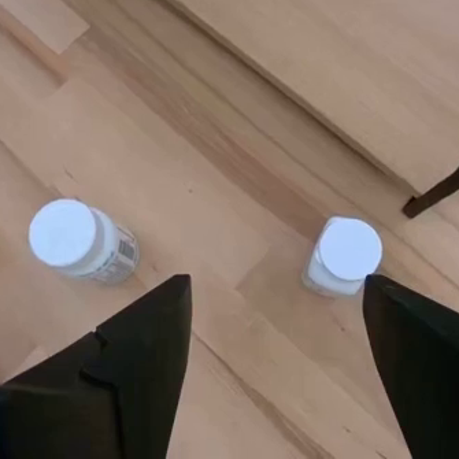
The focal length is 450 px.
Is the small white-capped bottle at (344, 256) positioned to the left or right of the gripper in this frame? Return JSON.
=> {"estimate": "right"}
